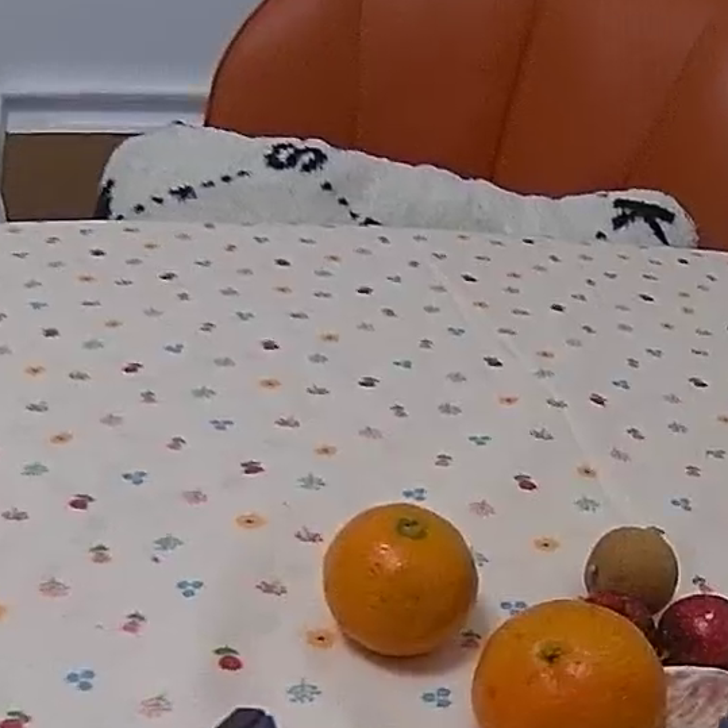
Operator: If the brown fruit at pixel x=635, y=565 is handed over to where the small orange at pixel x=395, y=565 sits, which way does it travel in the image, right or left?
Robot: left
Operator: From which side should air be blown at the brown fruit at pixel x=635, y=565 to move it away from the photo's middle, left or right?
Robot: left
